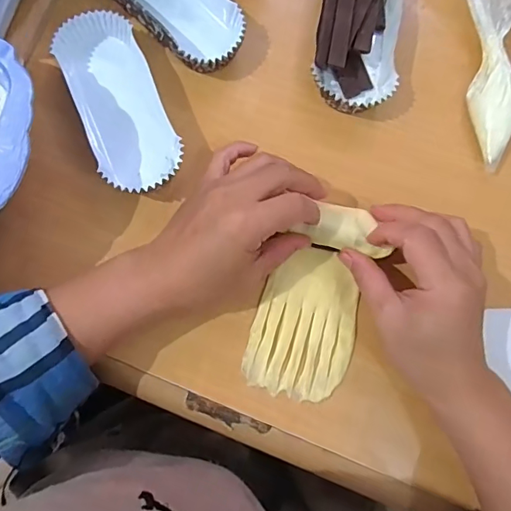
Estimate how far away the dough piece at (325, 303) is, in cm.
33.1
